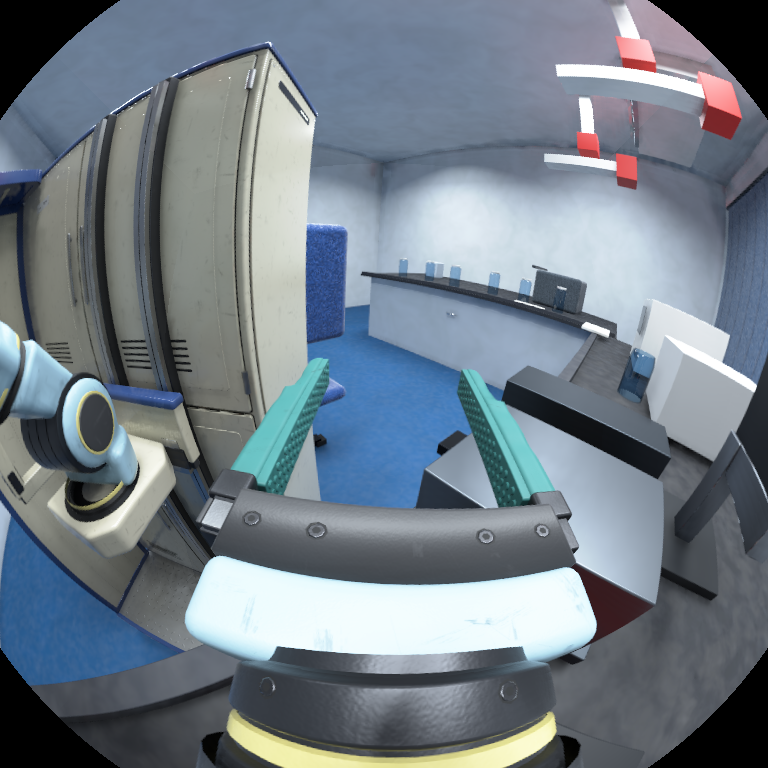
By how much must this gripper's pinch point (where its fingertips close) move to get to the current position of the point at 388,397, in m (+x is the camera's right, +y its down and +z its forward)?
(0.031, 0.117, 2.168)

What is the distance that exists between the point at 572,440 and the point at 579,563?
0.16 m

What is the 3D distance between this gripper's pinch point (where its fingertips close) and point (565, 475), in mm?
182

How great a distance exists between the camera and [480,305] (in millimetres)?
2518

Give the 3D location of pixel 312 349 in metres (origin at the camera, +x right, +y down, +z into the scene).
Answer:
(-0.846, -0.408, 3.237)

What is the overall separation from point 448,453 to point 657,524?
214mm

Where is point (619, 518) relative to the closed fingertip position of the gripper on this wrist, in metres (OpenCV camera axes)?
(0.186, 0.115, -0.014)

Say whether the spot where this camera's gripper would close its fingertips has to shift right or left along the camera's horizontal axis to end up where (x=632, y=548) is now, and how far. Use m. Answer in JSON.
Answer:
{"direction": "right", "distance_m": 0.181}

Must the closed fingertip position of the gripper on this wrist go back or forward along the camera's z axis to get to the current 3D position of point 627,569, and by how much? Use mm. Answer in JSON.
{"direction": "back", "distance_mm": 56}

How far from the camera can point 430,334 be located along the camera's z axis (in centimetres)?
307.1

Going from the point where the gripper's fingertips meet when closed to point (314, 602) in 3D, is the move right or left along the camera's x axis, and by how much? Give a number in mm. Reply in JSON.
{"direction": "left", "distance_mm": 19}

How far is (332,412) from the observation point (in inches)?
81.80

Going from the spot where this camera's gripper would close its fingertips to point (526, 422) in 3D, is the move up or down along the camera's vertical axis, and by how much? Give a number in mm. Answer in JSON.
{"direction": "down", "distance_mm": 47}

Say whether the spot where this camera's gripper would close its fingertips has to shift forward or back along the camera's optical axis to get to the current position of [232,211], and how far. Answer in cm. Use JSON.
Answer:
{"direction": "forward", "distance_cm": 7.2}

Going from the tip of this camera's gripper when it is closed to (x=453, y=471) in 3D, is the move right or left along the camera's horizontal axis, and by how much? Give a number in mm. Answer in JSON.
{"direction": "right", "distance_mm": 49}

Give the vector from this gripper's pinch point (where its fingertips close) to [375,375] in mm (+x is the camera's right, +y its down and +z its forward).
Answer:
(-88, -77, 2533)

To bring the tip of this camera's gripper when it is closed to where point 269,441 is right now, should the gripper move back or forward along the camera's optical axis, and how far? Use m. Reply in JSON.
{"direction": "back", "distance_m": 0.076}

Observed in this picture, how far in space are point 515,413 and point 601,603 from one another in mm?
222

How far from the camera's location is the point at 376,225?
16.833ft

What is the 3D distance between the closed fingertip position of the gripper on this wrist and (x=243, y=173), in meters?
0.29
